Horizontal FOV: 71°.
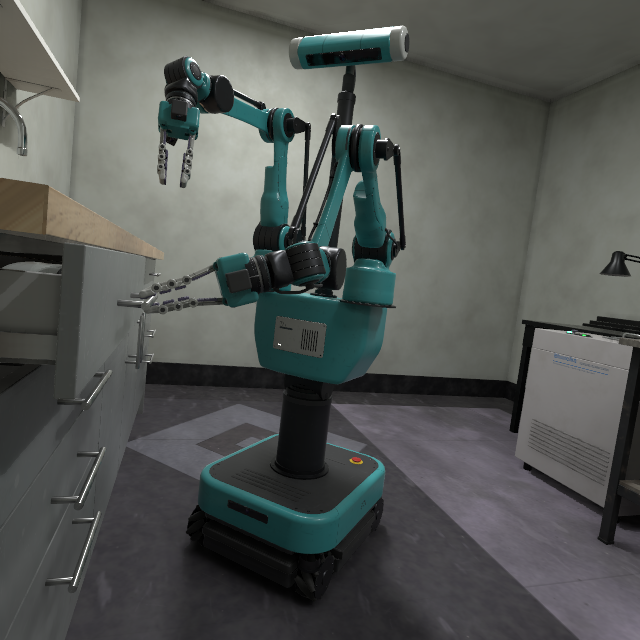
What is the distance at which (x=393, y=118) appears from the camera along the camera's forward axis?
342.1 cm

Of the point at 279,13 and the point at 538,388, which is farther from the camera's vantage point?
the point at 279,13

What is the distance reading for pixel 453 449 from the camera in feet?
8.263

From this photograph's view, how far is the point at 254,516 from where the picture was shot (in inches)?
48.25

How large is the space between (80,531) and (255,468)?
24.06 inches

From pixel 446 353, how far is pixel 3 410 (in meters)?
3.669

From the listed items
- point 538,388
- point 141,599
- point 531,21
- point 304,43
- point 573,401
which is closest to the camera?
point 141,599

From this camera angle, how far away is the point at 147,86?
2.906m

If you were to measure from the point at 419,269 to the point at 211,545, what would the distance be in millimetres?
2807

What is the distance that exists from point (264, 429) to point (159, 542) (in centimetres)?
112.6

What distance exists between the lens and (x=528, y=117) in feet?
12.364

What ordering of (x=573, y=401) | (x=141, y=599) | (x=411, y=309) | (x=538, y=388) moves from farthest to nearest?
(x=411, y=309), (x=538, y=388), (x=573, y=401), (x=141, y=599)

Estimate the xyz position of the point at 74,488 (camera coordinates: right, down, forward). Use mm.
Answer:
(-431, 296, 780)

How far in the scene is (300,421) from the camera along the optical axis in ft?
4.546

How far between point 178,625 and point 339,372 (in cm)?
74.1

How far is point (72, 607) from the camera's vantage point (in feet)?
2.834

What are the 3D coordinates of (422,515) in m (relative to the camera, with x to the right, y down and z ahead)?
(0.399, 0.762, 1.731)

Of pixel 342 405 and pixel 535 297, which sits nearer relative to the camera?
pixel 342 405

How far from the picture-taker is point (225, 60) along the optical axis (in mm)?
3025

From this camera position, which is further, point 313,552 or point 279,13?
point 279,13

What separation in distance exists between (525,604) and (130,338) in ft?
4.794

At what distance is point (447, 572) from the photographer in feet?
4.572

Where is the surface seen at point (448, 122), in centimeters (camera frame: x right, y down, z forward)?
(102.9, -158.2, 355.9)
